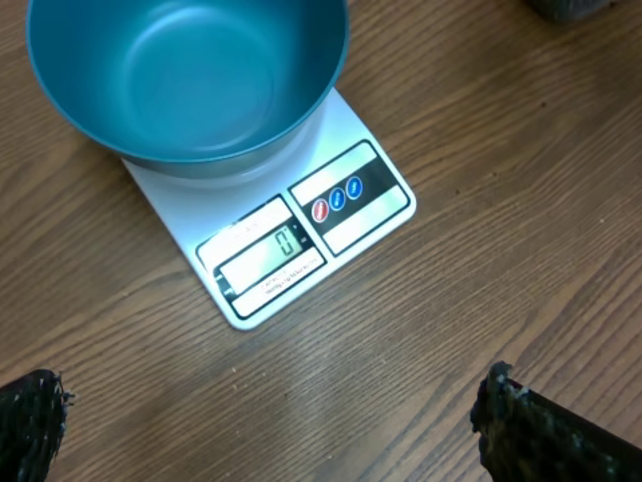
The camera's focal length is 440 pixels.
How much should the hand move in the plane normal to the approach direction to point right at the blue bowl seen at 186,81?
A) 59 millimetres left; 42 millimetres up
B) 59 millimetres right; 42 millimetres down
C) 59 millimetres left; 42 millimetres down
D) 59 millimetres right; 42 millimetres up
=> A
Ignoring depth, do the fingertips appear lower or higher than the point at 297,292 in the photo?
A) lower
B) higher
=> A
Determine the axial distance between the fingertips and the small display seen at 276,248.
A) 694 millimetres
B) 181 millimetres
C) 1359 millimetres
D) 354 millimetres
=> B
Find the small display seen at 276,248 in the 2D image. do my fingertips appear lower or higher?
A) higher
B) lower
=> B
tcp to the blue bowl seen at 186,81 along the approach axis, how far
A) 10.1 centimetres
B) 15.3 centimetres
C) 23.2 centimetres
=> C
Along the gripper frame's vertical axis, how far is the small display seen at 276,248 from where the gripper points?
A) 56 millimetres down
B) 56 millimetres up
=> A
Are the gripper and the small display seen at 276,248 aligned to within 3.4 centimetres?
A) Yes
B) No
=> B
